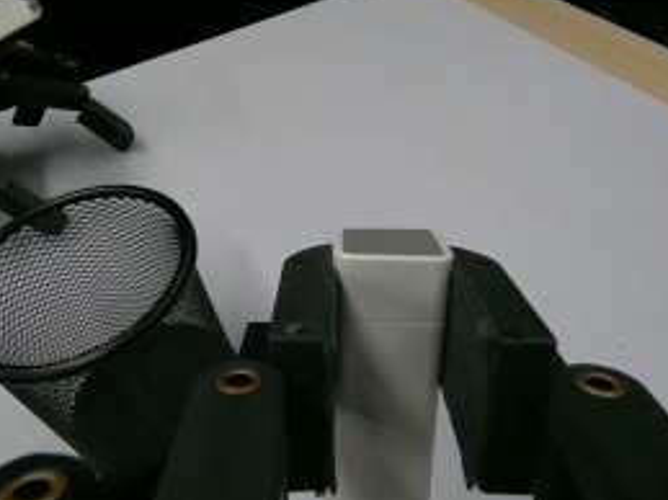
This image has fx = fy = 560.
Taking depth into account, what's the distance between the white marker at (385, 338) and the spot at pixel (517, 478)? A rough figure will do. Reply in plain English.
Answer: Approximately 29 millimeters.
How far back from the lens is the white marker at (385, 338)? A rough figure will do. Reply in plain English.
Answer: Maybe 94 millimeters.
Of the spot at pixel (63, 269) and the spot at pixel (651, 119), which has the smaller depth? Reply in plain English.
Answer: I'd say the spot at pixel (63, 269).
How much distance separates the camera from the spot at pixel (591, 439)? A rough figure will do. Reply in plain English.
Answer: Roughly 59 millimeters.
For this image, determine the depth of the spot at pixel (473, 1). A rough figure will do. Reply in plain English.
Answer: I'd estimate 567 millimeters.
